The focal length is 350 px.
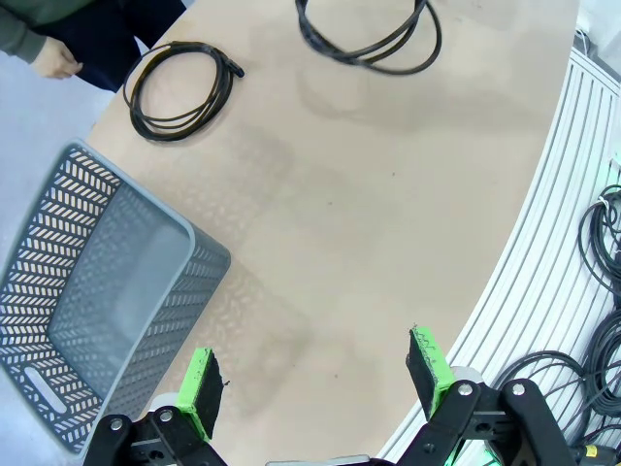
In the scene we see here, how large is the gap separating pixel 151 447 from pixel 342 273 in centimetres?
32.3

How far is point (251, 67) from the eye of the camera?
0.447m

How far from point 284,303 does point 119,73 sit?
2.752ft

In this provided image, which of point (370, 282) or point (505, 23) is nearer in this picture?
point (370, 282)

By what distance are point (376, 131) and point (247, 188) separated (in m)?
0.175

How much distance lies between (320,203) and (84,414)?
0.405 m

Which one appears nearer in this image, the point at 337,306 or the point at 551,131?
the point at 337,306

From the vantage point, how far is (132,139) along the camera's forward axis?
45.0 cm

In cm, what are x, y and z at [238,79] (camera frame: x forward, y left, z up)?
(44.5, 9.1, 22.3)

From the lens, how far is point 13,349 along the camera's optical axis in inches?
13.26

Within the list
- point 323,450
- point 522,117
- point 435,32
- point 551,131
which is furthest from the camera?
point 551,131

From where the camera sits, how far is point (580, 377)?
43.5cm

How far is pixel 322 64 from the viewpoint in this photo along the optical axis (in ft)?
1.442

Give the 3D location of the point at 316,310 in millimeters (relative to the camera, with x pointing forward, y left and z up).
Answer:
(392, -14, -79)

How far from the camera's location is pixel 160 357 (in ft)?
1.171

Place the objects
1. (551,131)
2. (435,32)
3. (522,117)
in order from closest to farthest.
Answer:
(522,117) < (435,32) < (551,131)

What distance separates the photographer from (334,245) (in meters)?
0.401

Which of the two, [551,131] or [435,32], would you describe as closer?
[435,32]

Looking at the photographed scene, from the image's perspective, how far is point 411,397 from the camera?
1.213 ft

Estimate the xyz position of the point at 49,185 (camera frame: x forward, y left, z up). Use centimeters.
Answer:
(32.7, 29.4, 6.3)

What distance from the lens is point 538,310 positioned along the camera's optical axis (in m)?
0.477

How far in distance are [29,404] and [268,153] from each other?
17.15 inches

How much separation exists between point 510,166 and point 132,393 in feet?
1.742
